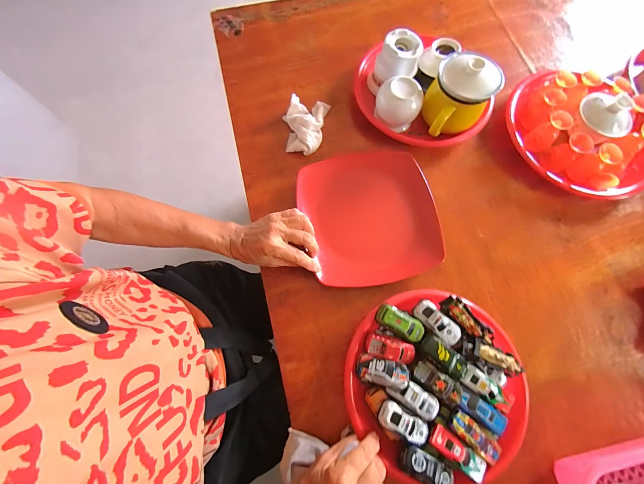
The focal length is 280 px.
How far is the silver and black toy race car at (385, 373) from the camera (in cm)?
34.2
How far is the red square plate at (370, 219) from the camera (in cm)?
43.6
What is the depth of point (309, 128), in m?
0.455
